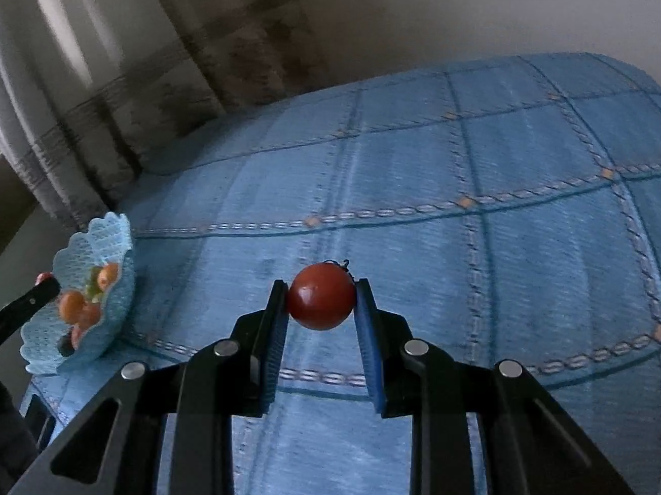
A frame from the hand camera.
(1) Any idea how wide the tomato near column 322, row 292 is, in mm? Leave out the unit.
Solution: 25
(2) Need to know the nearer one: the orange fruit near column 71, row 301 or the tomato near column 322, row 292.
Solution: tomato
